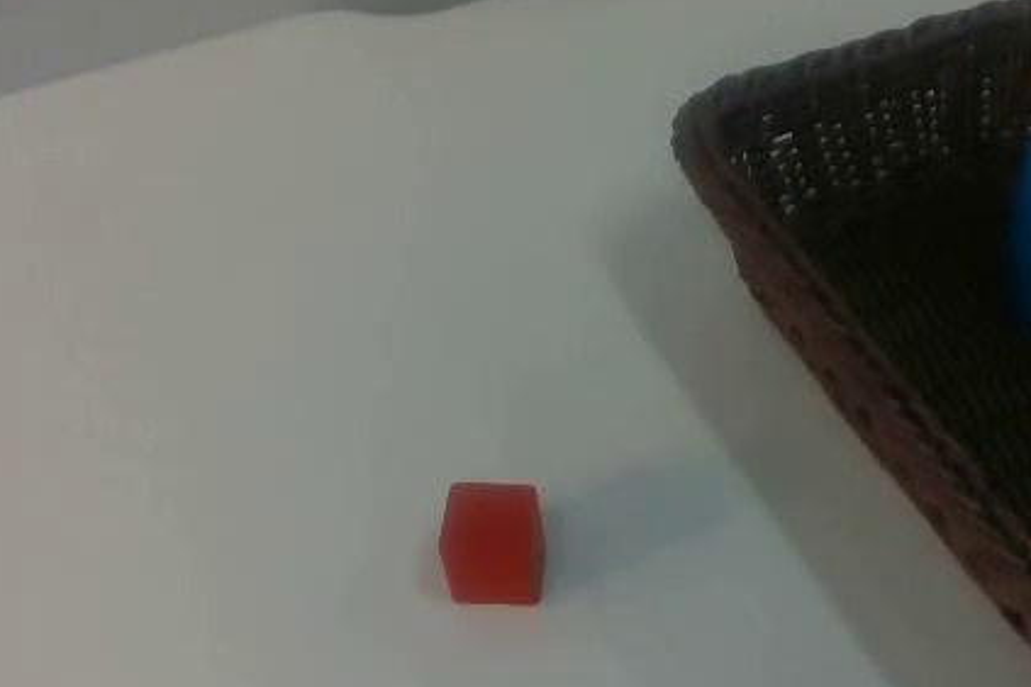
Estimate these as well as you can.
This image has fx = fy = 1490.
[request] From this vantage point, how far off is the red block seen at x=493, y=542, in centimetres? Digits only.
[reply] 47.1
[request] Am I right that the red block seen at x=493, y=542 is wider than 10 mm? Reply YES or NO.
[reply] YES
